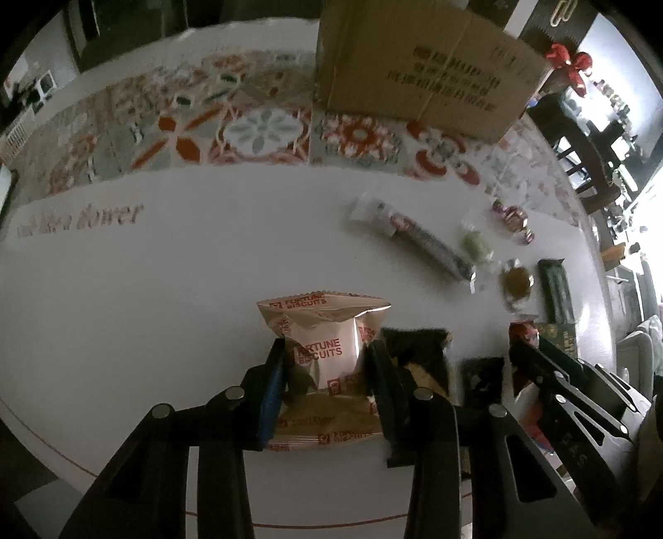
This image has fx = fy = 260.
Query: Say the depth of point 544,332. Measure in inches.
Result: roughly 6.1 in
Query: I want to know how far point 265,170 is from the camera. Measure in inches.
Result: roughly 7.1 in
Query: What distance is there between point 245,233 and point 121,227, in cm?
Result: roughly 11.2 cm
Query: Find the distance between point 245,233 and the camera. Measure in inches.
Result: roughly 6.3 in
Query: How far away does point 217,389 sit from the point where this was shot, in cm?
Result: roughly 12.8 cm
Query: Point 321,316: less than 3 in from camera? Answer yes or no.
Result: no
